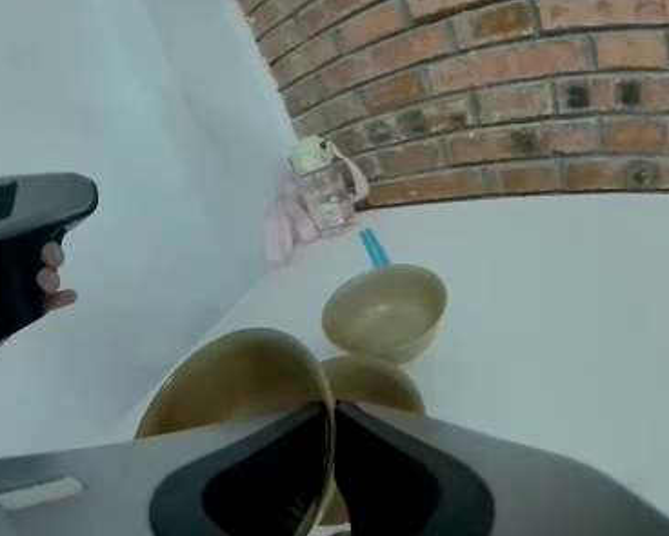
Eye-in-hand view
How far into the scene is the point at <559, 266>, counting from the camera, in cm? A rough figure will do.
It's 26 cm away.

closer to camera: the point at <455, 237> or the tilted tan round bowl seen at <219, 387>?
The tilted tan round bowl seen at <219, 387> is closest.

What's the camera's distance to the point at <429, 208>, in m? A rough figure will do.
0.48 m.

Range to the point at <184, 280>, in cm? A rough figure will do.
I'd say 42 cm.

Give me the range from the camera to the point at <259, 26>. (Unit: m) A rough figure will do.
Roughly 0.44 m from the viewpoint.

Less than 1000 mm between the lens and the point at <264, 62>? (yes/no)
yes

